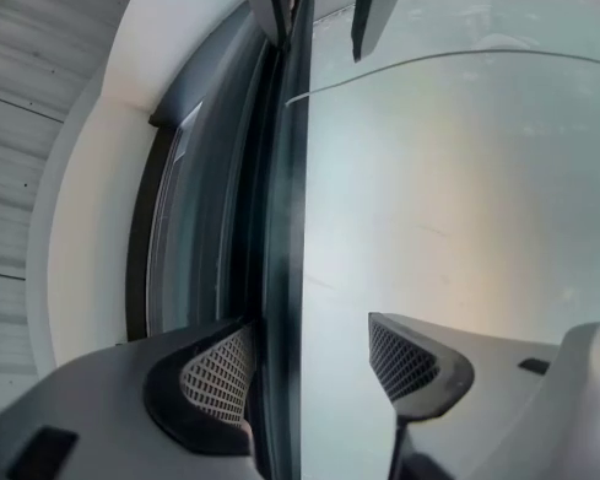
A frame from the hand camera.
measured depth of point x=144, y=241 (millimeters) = 564
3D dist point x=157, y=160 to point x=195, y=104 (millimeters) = 262
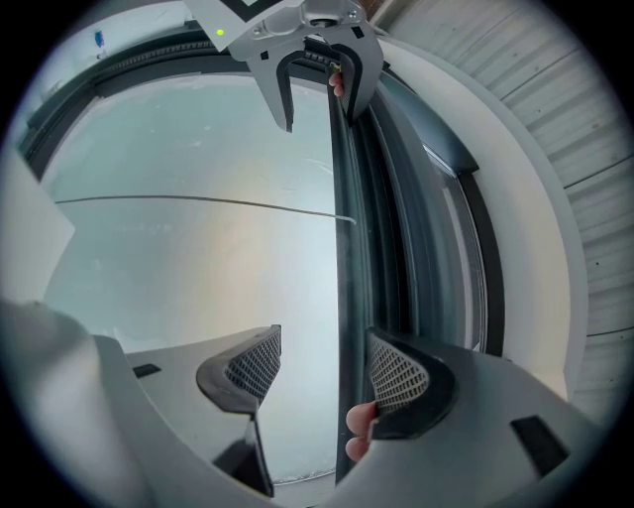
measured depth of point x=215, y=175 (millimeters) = 142
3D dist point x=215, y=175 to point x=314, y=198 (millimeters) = 125
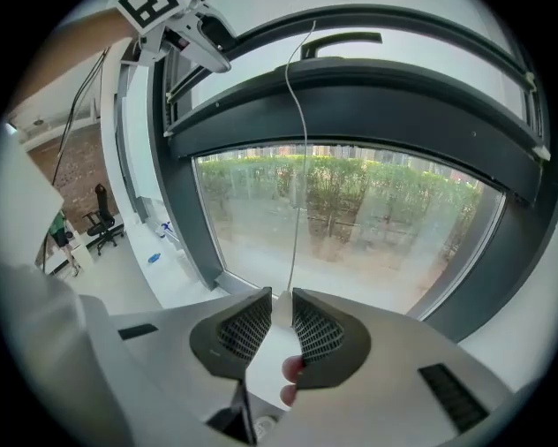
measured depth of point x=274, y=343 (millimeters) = 408
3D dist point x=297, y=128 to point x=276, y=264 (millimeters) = 426
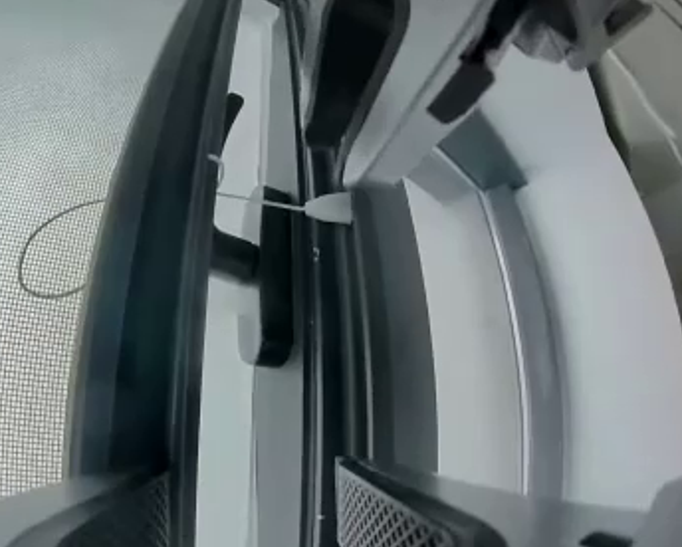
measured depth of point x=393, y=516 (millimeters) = 74
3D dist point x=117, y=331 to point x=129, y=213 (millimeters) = 51
